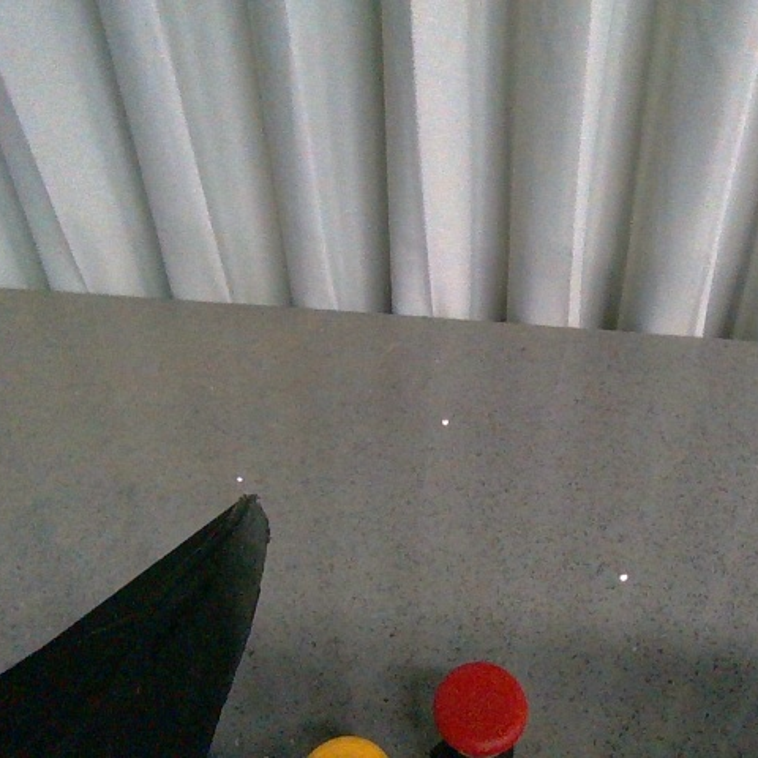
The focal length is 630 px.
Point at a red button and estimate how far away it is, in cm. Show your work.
Location: (482, 708)
Edge pixels: (433, 709), (528, 709)
Span in the image = 528 - 433 = 95 px
Actual span ≈ 3.7 cm
Depth = focal length × actual span / span in the image = 630 × 3.7 / 95 = 24.5 cm
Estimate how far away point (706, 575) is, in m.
0.396
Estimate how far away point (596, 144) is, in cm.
61.5
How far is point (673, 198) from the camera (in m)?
0.619
